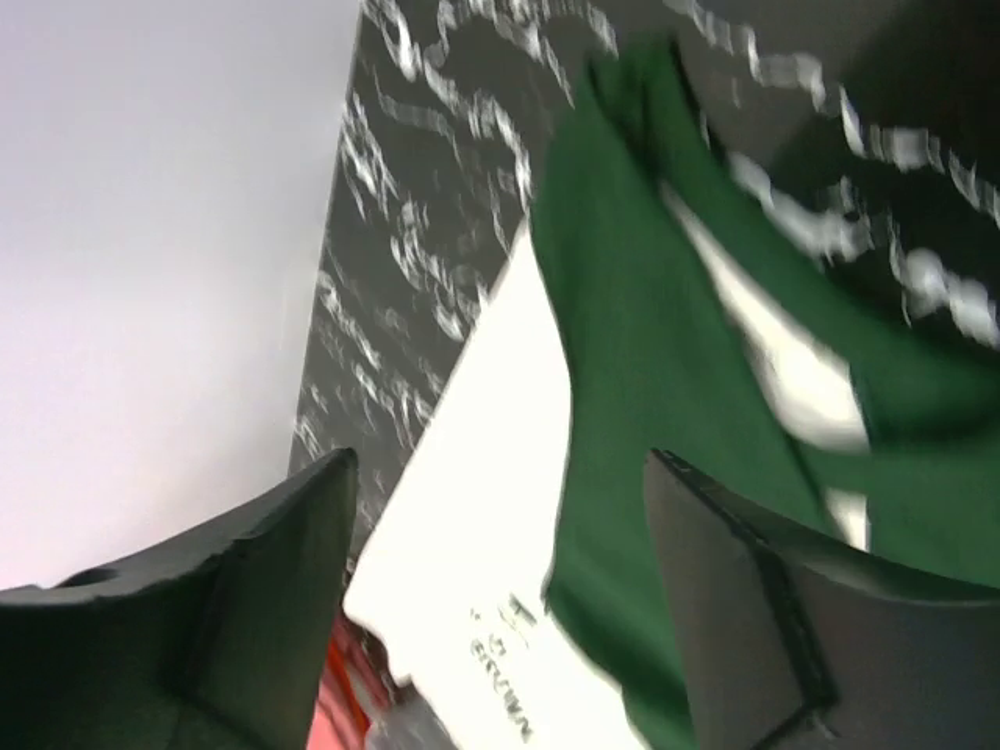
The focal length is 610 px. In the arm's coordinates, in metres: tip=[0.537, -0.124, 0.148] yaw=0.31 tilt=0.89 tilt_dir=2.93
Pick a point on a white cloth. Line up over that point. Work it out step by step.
White cloth: at (460, 542)
Spot straight below the gripper: (757, 323)
Offset right in the picture: about -0.203 m
Offset up in the picture: about -0.245 m
Picture right, in the arm's axes = (cos(yaw), sin(yaw)) = (cos(0.31), sin(0.31)) = (0.952, 0.305)
Picture up, in the arm's axes = (-sin(yaw), cos(yaw)) = (-0.305, 0.952)
Move = offset right * picture right + offset up * picture up = -0.203 * (0.952, 0.305) + (-0.245) * (-0.305, 0.952) = (-0.119, -0.295) m
Target = tip + move = (0.537, -0.124) + (-0.119, -0.295) = (0.418, -0.419) m
Length of the move = sqrt((-0.119)^2 + (-0.295)^2) = 0.318 m
Lined up before moving (within 0.02 m)? 0.318 >= 0.02, so no
